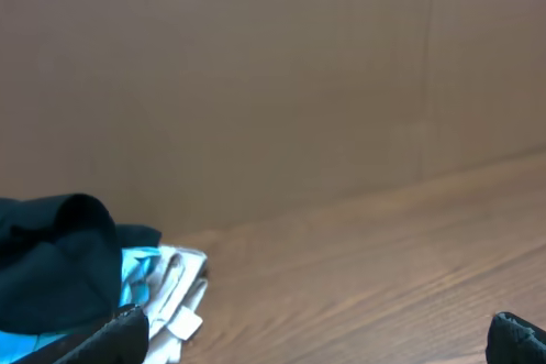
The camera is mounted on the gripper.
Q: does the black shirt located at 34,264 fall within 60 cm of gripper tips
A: yes
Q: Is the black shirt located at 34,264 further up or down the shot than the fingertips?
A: up
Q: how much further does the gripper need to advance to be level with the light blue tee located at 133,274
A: about 9.3 in
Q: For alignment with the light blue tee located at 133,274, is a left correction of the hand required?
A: yes
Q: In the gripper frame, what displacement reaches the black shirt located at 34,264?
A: left 10.0 in, down 4.6 in, forward 7.2 in
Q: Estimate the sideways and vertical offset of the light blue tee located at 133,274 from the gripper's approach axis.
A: left 7.9 in, down 6.6 in
